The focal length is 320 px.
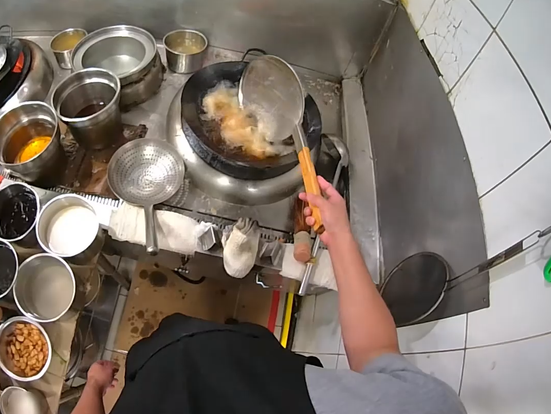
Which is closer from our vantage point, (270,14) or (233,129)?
(233,129)

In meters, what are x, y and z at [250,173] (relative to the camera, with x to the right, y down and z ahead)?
(-0.073, -0.096, 0.906)

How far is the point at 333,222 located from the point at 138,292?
1096mm

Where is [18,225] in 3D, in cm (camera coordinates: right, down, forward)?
(-68.4, 6.0, 64.2)

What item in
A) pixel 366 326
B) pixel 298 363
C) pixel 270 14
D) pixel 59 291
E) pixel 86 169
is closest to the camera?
pixel 298 363

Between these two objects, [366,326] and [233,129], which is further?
[233,129]

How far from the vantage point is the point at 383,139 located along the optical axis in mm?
1020

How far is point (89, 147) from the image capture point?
895mm

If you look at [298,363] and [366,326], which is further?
[366,326]

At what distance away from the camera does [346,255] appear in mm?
593

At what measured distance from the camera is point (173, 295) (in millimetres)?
1369

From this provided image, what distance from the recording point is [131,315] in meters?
1.270

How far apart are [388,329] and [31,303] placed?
808 mm

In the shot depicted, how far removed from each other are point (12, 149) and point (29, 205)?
0.231 meters

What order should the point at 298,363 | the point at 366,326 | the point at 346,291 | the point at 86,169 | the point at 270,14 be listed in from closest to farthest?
the point at 298,363
the point at 366,326
the point at 346,291
the point at 86,169
the point at 270,14

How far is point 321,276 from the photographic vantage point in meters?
0.889

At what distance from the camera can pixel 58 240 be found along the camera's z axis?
2.218ft

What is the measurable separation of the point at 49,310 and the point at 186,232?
42.8 centimetres

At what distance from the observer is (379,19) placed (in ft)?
3.340

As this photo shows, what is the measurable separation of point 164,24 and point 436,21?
1012mm

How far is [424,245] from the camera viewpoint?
0.744 m

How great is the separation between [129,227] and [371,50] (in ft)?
3.639

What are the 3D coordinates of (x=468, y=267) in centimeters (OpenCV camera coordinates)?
(41.7, 12.4, 56.6)
